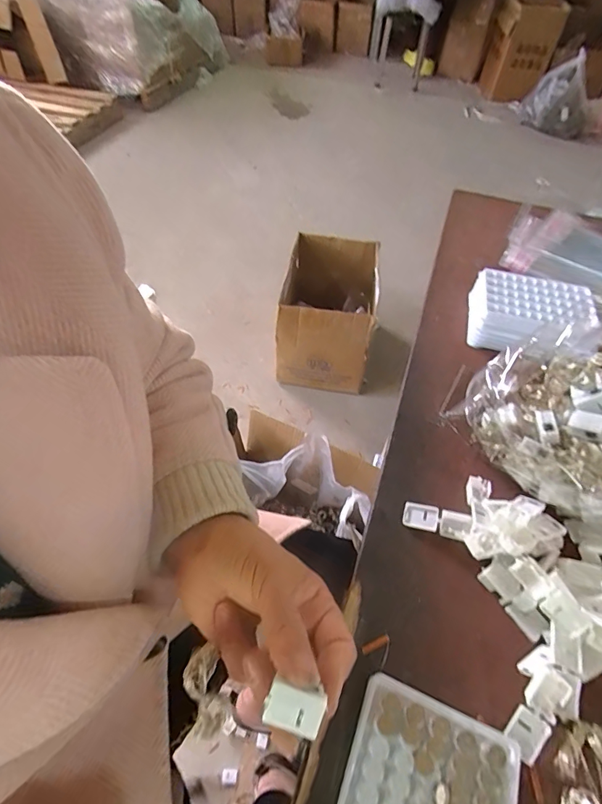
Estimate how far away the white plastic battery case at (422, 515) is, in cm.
35.7
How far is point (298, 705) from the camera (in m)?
0.197
